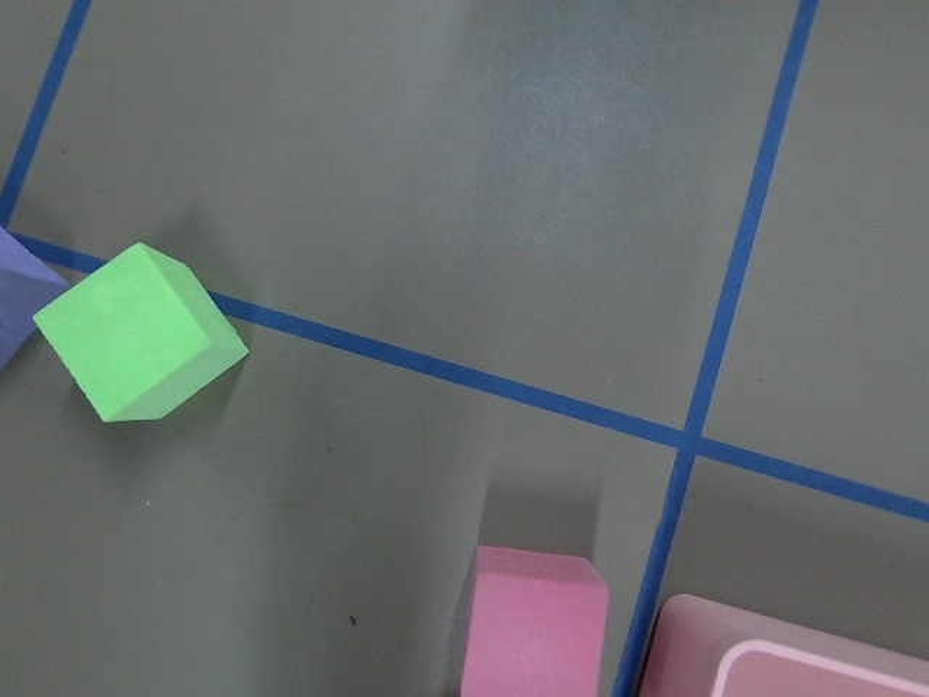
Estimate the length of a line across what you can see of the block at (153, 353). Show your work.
Physical size ≈ 7.8 cm
Edges: (94, 273), (186, 398)
Size in the image = √((186 - 94)² + (398 - 273)²) = 155 px
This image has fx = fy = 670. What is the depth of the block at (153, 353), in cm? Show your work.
Distance = focal length × physical size / size in the image = 670 × 7.8 / 155 = 33.7 cm
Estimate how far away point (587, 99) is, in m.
0.379
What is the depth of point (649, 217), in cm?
37.3
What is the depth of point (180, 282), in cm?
33.3
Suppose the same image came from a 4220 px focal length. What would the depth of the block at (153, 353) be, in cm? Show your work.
Distance = focal length × physical size / size in the image = 4220 × 7.8 / 155 = 212.4 cm
